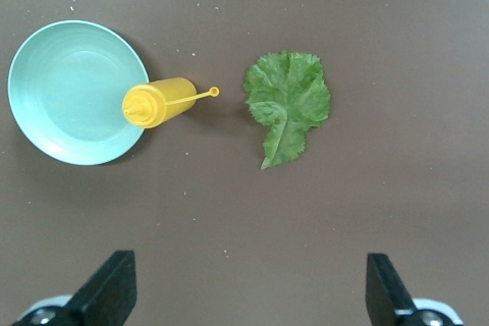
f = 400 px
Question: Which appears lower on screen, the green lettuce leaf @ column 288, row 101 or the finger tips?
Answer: the finger tips

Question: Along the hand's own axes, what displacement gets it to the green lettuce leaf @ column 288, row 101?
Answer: 0.026 m right, 0.039 m up and 0.391 m forward

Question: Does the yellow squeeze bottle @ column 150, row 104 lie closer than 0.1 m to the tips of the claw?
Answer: nope

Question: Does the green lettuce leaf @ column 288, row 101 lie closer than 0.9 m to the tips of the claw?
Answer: yep

